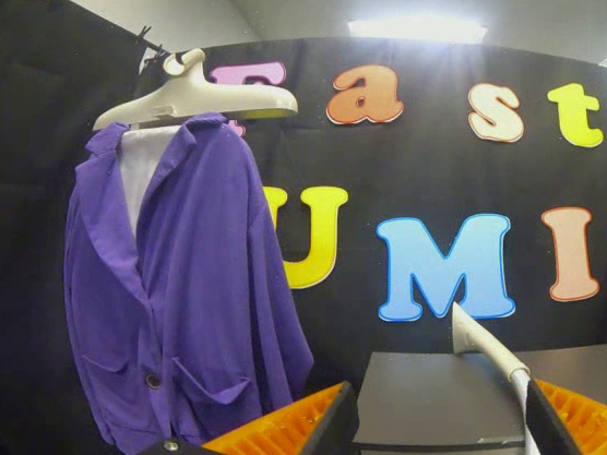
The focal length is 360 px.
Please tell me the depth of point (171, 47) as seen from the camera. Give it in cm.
211.0
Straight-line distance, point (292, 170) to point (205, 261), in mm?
623
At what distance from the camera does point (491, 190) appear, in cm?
86.1
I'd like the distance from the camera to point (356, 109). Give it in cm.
100.3
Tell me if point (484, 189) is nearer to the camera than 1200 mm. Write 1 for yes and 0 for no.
1
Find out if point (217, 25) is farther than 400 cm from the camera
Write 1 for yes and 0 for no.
0
